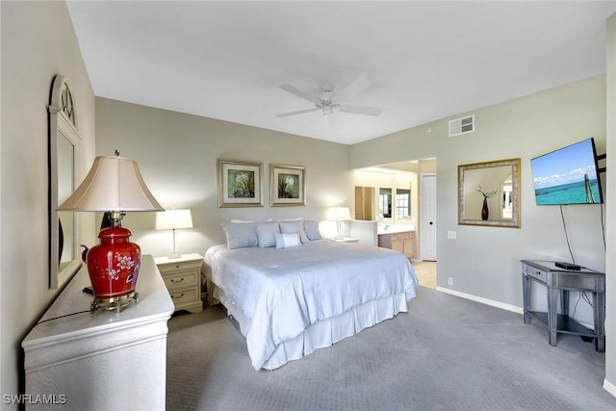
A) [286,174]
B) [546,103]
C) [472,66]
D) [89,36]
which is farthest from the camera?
[286,174]

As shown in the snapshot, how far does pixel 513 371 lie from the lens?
2.18 m

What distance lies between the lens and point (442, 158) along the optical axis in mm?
4102

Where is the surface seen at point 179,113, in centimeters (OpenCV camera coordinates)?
(-189, -136, 379)

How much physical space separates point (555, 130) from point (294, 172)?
373 centimetres

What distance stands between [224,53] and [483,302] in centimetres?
442

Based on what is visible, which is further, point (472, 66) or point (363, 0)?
point (472, 66)

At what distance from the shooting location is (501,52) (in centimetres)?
231

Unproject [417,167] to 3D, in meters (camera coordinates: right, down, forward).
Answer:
(2.71, -0.93, 6.39)

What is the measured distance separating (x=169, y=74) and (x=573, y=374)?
4.60m

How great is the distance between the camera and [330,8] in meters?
1.79

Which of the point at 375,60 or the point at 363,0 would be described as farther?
the point at 375,60

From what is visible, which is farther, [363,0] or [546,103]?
[546,103]

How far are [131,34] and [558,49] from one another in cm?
364

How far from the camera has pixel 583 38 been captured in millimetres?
2150

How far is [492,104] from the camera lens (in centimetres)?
350

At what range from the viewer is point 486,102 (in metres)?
3.44

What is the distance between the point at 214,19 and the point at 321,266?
2303 mm

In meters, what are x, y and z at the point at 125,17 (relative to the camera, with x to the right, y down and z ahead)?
(-1.33, -1.37, 1.88)

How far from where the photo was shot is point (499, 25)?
1.97 metres

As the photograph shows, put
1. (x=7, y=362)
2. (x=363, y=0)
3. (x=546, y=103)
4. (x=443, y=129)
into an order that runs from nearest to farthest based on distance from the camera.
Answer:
(x=7, y=362)
(x=363, y=0)
(x=546, y=103)
(x=443, y=129)

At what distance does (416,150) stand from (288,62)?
9.60 feet

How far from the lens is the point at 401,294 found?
330 cm
